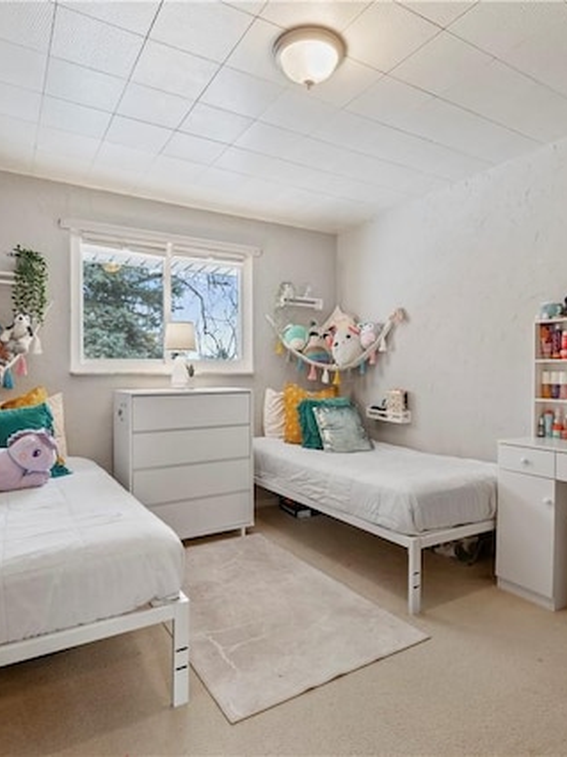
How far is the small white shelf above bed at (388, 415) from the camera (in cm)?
392.5
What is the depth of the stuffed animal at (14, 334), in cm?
310.5
